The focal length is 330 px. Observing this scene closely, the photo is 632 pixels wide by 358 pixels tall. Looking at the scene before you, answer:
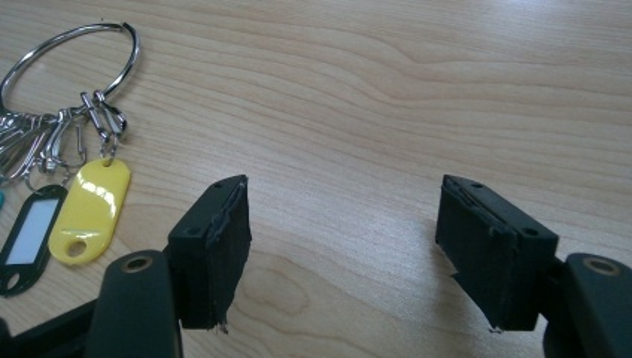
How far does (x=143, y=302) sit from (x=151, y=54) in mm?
180

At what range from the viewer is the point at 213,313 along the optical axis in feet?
0.221

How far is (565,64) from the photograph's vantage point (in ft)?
0.460

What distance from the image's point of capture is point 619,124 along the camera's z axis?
4.83 inches

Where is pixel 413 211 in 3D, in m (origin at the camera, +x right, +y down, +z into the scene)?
(0.036, 0.012, 0.119)

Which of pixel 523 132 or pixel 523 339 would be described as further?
pixel 523 132

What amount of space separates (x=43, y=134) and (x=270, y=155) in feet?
0.393

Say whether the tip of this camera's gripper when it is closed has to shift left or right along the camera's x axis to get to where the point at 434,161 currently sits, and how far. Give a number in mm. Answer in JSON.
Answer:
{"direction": "right", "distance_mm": 38}

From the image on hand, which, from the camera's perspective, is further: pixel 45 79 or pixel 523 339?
pixel 45 79

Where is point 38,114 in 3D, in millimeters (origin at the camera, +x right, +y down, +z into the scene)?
(-155, -36, 180)

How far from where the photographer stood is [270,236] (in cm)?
12.2

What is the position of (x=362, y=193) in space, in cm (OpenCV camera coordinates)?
(1.8, 0.6, 12.5)

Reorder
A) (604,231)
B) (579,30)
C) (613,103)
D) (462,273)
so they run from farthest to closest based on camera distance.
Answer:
(579,30)
(613,103)
(604,231)
(462,273)

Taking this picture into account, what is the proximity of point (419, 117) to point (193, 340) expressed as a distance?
0.121 metres

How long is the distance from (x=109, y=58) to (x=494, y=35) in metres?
0.215

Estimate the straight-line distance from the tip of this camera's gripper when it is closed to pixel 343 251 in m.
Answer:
0.020

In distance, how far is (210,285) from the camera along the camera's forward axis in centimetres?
6.6

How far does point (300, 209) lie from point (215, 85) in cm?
8.7

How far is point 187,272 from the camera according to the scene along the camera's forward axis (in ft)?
0.214

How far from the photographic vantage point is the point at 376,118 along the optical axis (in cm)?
14.2

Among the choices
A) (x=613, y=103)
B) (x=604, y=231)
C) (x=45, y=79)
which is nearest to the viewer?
(x=604, y=231)

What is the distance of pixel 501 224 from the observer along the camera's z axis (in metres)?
0.068

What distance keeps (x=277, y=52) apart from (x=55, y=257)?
0.445 feet

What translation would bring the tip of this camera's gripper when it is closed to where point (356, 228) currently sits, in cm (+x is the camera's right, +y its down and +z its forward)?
(0.6, 1.2, 0.6)

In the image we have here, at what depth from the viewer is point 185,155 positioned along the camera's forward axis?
0.148 m

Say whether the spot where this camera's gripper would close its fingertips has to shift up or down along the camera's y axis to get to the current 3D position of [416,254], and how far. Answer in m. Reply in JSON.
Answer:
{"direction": "down", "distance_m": 0.019}

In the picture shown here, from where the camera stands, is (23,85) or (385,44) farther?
(23,85)
